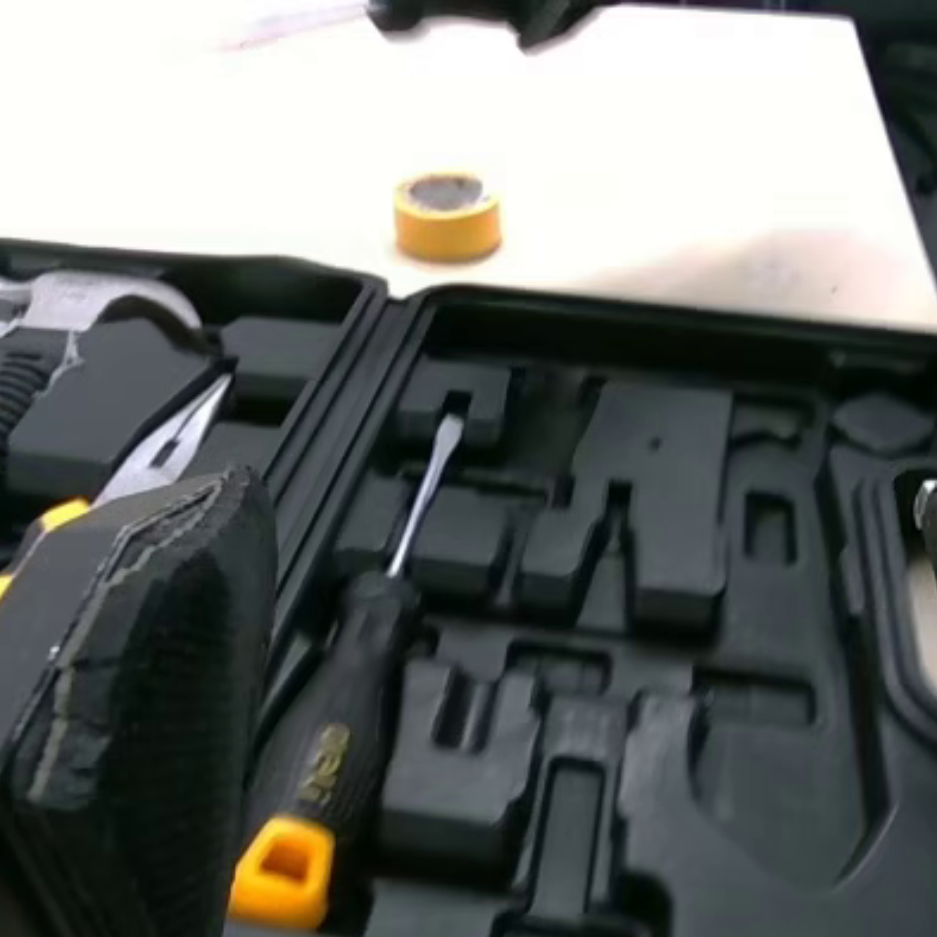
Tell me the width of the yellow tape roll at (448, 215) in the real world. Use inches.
My estimate is 1.7 inches.
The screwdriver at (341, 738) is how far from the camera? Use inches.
7.5 inches from the camera.
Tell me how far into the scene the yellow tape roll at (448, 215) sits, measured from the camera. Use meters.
Its depth is about 0.389 meters.
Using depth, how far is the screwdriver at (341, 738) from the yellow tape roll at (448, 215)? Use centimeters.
~26.9 centimeters
